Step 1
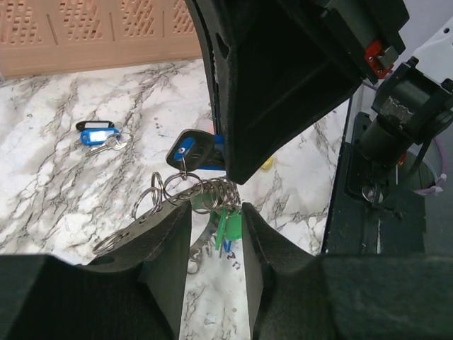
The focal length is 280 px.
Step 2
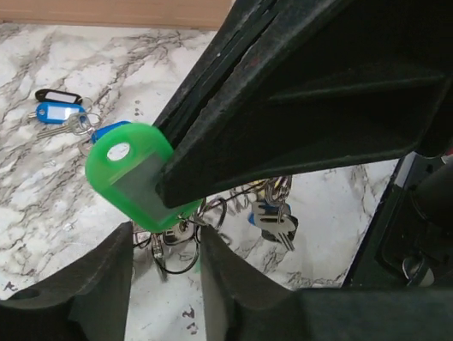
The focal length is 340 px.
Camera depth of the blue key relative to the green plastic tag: farther.
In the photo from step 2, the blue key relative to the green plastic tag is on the left.
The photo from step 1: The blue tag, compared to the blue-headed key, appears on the left side in the image.
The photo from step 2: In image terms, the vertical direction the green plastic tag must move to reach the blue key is up.
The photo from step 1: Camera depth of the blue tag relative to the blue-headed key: farther.
